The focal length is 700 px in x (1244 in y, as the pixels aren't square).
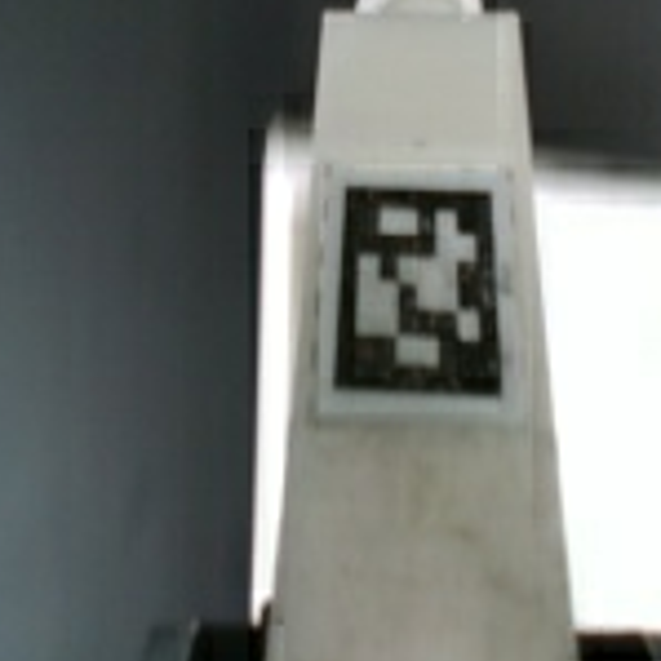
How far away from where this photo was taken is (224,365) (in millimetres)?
196

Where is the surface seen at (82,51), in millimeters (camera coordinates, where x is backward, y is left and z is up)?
(-185, 65, 41)

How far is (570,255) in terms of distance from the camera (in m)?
0.19

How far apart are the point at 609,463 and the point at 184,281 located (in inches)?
4.89

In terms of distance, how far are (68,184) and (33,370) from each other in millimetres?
31

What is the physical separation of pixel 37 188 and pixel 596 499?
0.533ft

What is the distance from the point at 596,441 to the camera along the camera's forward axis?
0.652ft

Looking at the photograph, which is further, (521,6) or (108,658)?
(108,658)

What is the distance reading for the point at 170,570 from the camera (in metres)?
0.20

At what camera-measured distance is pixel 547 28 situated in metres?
0.19

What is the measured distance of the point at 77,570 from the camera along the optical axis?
20.4cm

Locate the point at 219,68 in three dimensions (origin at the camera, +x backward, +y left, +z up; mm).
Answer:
(-186, 29, 39)

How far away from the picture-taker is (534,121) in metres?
0.19

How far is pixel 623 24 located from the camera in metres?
0.19

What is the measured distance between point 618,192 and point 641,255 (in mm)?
12

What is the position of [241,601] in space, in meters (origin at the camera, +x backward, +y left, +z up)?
(-0.206, 0.026, -0.044)

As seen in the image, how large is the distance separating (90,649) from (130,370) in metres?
0.05

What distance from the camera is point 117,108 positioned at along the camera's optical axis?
0.614 ft
